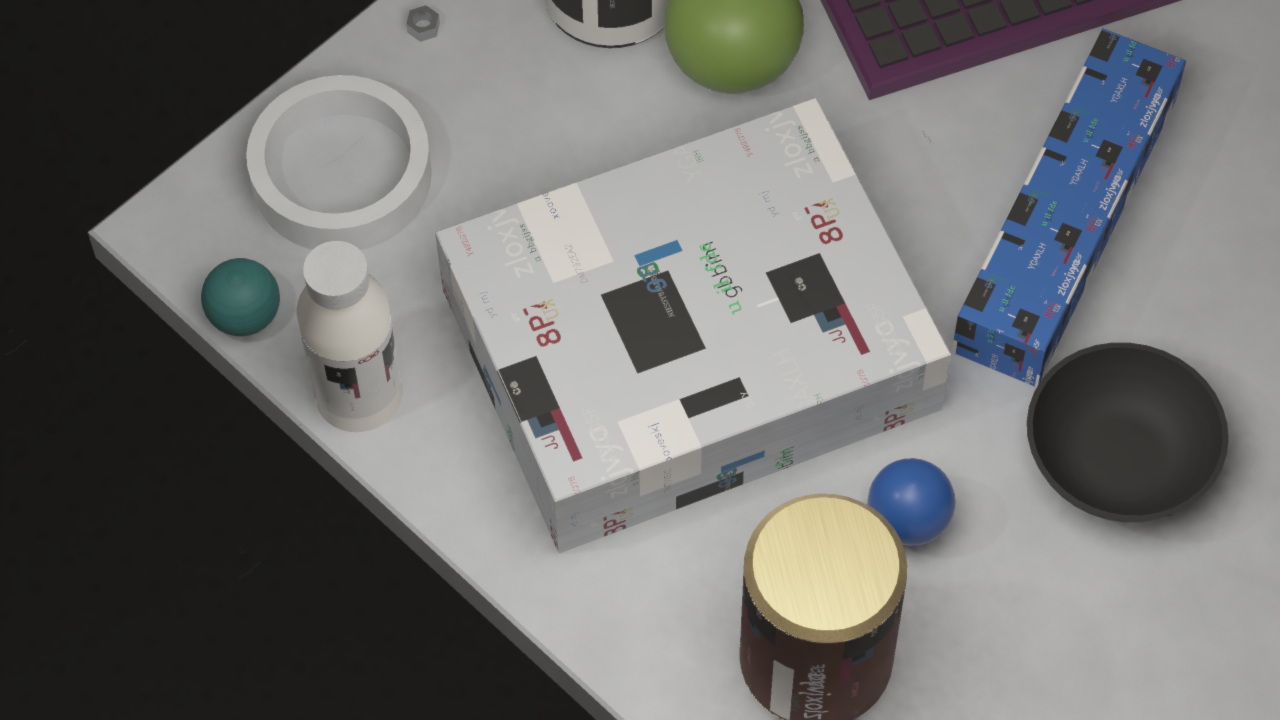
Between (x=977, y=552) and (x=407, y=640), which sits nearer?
(x=977, y=552)

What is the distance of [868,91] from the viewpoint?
1647mm

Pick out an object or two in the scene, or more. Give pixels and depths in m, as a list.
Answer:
- nut [420, 16]: 1.678 m
- box [691, 323]: 1.522 m

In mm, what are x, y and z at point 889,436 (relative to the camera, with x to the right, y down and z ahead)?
(125, 38, 1558)

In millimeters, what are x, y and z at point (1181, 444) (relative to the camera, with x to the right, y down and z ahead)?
(269, 42, 1546)

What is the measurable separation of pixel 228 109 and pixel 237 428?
0.30 meters

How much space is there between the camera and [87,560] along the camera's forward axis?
2419mm

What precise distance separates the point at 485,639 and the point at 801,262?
2.979 feet

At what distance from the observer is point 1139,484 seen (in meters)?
1.54

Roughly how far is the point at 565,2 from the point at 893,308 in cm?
26.1

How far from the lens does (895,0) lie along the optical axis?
166.8 centimetres

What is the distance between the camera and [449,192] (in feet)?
5.34

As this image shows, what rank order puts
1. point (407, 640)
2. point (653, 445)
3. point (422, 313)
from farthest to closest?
point (407, 640) → point (422, 313) → point (653, 445)

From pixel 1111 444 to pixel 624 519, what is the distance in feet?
0.81

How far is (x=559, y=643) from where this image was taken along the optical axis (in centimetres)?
150.5

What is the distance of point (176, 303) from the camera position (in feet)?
5.24

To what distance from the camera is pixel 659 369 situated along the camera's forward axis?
4.953ft

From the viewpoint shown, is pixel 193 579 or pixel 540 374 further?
pixel 193 579
